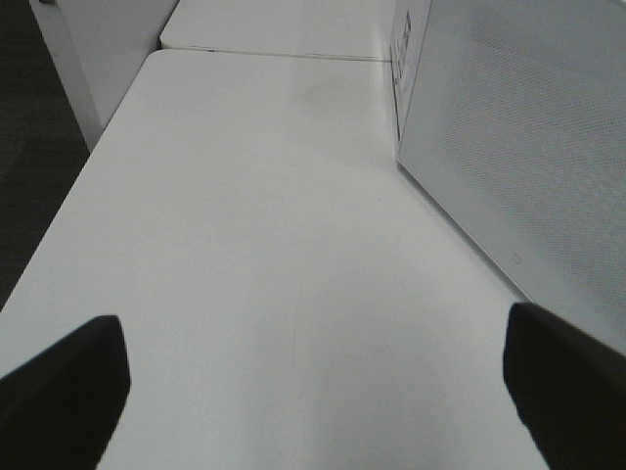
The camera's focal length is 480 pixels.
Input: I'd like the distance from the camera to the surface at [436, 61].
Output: Around 42.6 centimeters.
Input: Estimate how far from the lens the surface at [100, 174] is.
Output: Around 51.1 centimeters.
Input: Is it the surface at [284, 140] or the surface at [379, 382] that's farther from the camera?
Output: The surface at [284, 140].
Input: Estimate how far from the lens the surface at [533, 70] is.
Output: Around 33.7 centimeters.
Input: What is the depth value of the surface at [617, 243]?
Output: Around 31.8 centimeters.
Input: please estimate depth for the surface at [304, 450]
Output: Around 33.0 centimeters.
